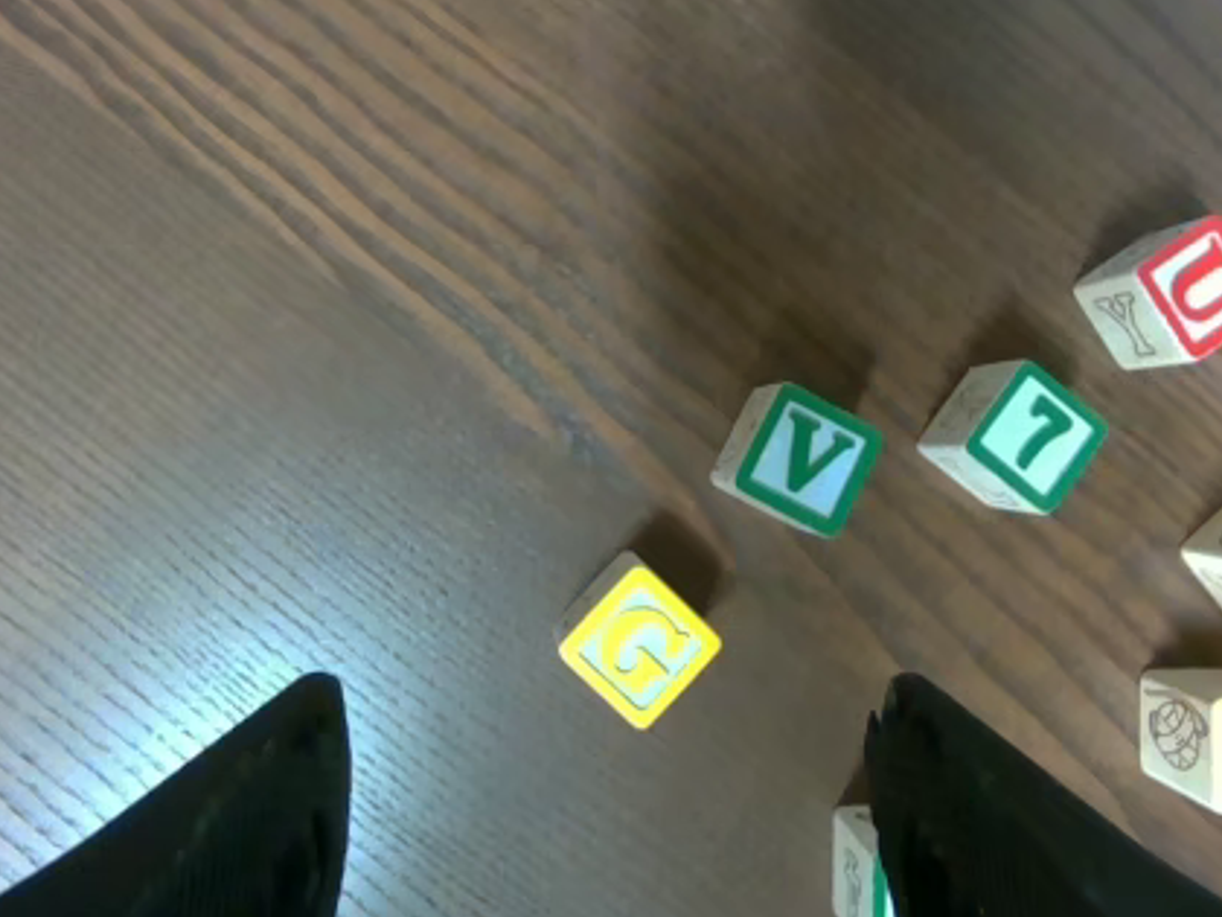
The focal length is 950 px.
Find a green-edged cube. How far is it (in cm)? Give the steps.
Location: (792, 467)
Opposite edges: (770, 514), (826, 402)
Apparent span = sqrt((826 - 770)^2 + (514 - 402)^2) = 125 px
Actual span ≈ 3.2 cm
Depth = focal length * actual span / apparent span = 950 * 3.2 / 125 = 24.3 cm
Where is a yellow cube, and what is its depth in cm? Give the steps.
Location: (638, 644)
Opposite edges: (586, 593), (682, 690)
Apparent span = sqrt((682 - 586)^2 + (690 - 593)^2) = 136 px
Actual span ≈ 3.3 cm
Depth = focal length * actual span / apparent span = 950 * 3.3 / 136 = 23.1 cm
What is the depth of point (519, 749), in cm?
25.8
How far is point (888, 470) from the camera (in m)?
0.270
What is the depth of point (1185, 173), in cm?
28.1
